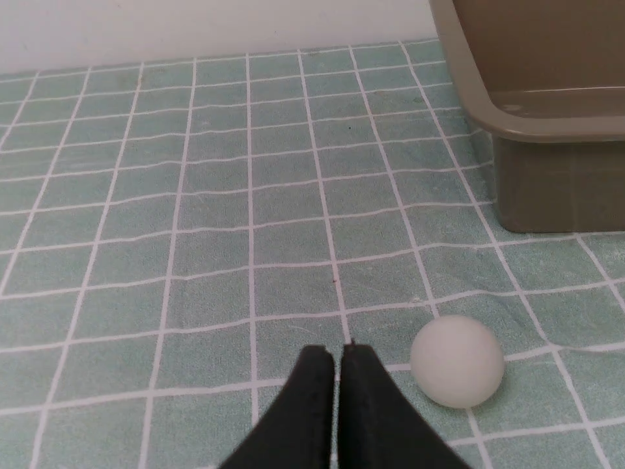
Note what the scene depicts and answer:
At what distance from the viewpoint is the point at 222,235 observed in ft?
1.183

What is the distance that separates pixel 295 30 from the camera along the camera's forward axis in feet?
1.806

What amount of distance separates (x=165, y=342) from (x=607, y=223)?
25.2cm

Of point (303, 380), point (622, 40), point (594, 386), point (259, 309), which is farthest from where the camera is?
point (622, 40)

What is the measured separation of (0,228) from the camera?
0.379 meters

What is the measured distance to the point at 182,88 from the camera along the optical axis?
1.680 ft

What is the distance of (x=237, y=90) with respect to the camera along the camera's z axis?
0.505 m

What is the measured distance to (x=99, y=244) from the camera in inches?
14.22

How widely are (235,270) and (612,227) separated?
0.217 metres

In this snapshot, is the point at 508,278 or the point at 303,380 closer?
the point at 303,380

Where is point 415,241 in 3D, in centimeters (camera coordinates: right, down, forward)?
(6.1, 0.4, 34.4)

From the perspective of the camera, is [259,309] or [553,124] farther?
[259,309]

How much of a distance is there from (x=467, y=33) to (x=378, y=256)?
0.212m

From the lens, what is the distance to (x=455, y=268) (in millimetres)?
326

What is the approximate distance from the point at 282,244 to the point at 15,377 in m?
0.154

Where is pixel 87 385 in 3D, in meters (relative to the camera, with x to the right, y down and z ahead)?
(-0.107, 0.072, 0.282)

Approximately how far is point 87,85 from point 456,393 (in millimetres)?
430

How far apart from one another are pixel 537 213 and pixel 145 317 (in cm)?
22.2

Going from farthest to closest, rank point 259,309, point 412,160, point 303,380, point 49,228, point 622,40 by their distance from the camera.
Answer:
point 622,40 > point 412,160 > point 49,228 > point 259,309 > point 303,380

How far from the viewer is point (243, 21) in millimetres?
542

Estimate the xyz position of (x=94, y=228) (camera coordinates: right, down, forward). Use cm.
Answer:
(-13.7, -0.4, 37.4)

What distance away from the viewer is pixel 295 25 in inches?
21.53

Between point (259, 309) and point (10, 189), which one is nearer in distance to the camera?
point (259, 309)
